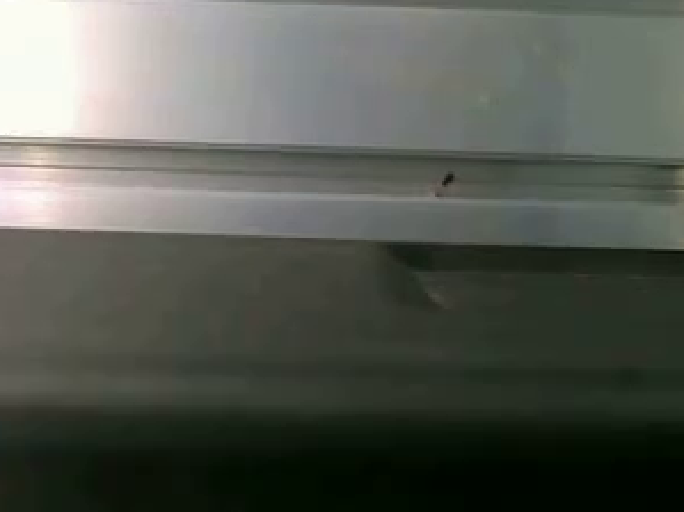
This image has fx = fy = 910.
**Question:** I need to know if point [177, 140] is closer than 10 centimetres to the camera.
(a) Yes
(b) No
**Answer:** (b) No

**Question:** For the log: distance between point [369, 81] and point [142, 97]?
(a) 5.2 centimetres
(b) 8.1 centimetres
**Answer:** (a) 5.2 centimetres

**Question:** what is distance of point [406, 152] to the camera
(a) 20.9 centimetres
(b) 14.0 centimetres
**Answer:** (a) 20.9 centimetres

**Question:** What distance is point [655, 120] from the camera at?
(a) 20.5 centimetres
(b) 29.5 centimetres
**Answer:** (a) 20.5 centimetres

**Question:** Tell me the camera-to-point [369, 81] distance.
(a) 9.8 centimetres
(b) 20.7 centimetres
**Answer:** (b) 20.7 centimetres

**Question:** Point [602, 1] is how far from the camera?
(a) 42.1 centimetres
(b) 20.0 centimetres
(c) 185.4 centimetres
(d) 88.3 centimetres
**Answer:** (b) 20.0 centimetres

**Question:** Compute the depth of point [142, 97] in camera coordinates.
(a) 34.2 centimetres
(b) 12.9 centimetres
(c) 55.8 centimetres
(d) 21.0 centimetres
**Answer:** (d) 21.0 centimetres

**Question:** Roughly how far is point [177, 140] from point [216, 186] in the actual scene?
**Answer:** 1.4 centimetres

